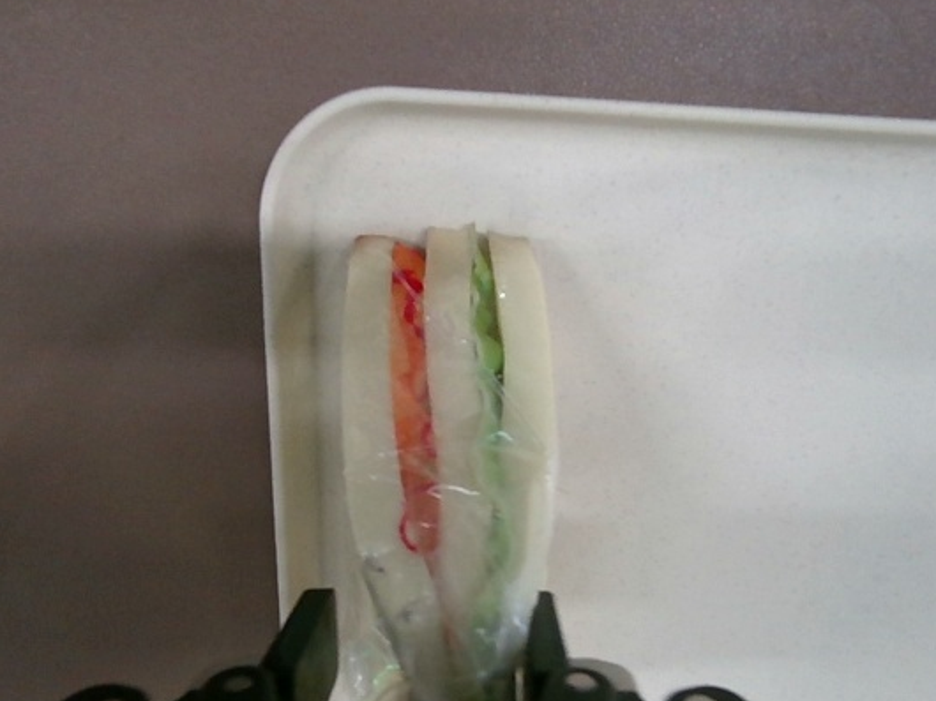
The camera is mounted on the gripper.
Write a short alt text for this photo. A plastic-wrapped sandwich with red and green fillings lies on a pale tray between dark gripper jaws.
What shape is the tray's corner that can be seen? The visible corner of the tray is rounded.
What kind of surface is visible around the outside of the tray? A plain brownish-grey surface
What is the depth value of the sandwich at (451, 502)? I'd estimate 13.8 cm.
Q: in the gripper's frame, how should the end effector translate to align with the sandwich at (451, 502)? Correction is 0.6 cm to the right and 3.6 cm up.
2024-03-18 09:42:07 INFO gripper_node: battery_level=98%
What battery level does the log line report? The log line reports a battery level of 98%.
